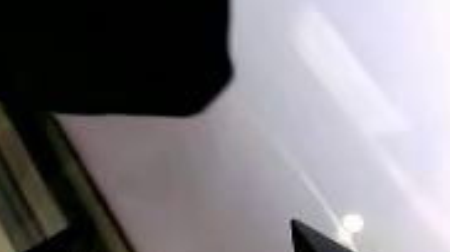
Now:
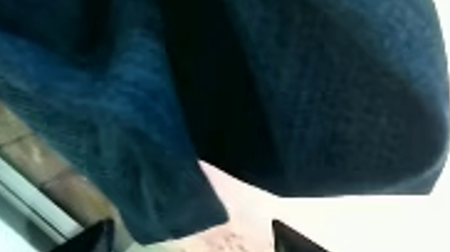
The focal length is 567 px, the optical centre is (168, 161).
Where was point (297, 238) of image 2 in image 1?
on the gripper
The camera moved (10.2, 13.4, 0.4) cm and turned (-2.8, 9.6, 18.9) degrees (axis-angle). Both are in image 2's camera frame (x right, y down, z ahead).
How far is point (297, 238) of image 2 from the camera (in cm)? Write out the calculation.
In image 1: it moves with the camera, so can't triangulate
Estimated depth ≈ 15.0 cm
